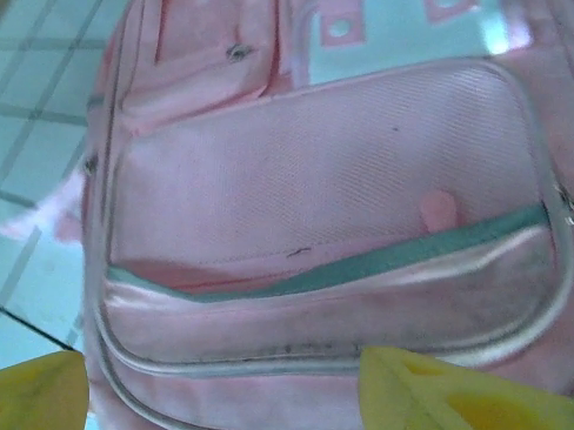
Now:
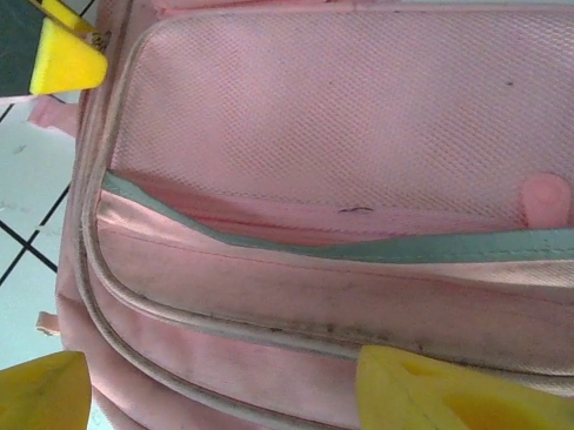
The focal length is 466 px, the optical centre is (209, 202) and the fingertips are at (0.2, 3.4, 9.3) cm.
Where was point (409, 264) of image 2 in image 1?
[343, 284]
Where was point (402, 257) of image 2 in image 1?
[337, 280]
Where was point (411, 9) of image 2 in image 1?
[313, 91]
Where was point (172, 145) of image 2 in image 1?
[155, 233]
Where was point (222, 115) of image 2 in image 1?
[190, 202]
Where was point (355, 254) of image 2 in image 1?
[302, 286]
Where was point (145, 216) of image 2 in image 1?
[142, 295]
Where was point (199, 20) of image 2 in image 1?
[160, 133]
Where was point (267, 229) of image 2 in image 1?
[236, 284]
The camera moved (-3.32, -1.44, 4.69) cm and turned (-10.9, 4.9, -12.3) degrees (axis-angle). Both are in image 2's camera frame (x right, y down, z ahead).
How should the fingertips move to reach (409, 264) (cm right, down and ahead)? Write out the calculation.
In image 1: (343, 284)
Lens distortion: small
Without the rotation = (343, 284) rotated by (10.9, -4.9, 12.3) degrees = (288, 216)
Parallax in x = 288 − 409 = -121 px
Pixels from centre = 288 − 209 = 79 px
Depth = (focal length × move right − pixels from centre × move ahead) / parallax = (466 × (-3.32) − 79 × 4.69) / (-121) = (-1547.12 − 370.51) / (-121) = -1917.63 / (-121) = 15.8 cm
Right of the camera = (x − centre x) × depth / focal length = (409 − 209) × 15.8 / 466 = 6.8 cm
Down from the camera = (y − centre y) × depth / focal length = (264 − 202) × 15.8 / 466 = 2.1 cm
Offset = (right, down, depth) − fingertips = (6.8, 2.1, 15.8) − (0.2, 3.4, 9.3) = (6.6, -1.3, 6.5) cm
Between the fingers? no
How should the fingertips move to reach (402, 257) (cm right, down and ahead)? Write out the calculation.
In image 1: (337, 280)
Lens distortion: small
Without the rotation = (337, 280) rotated by (10.9, -4.9, 12.3) degrees = (284, 211)
Parallax in x = 284 − 402 = -118 px
Pixels from centre = 284 − 209 = 75 px
Depth = (focal length × move right − pixels from centre × move ahead) / parallax = (466 × (-3.32) − 75 × 4.69) / (-118) = (-1547.12 − 351.75) / (-118) = -1898.87 / (-118) = 16.1 cm
Right of the camera = (x − centre x) × depth / focal length = (402 − 209) × 16.1 / 466 = 6.7 cm
Down from the camera = (y − centre y) × depth / focal length = (257 − 202) × 16.1 / 466 = 1.9 cm
Offset = (right, down, depth) − fingertips = (6.7, 1.9, 16.1) − (0.2, 3.4, 9.3) = (6.5, -1.5, 6.8) cm
Between the fingers? no
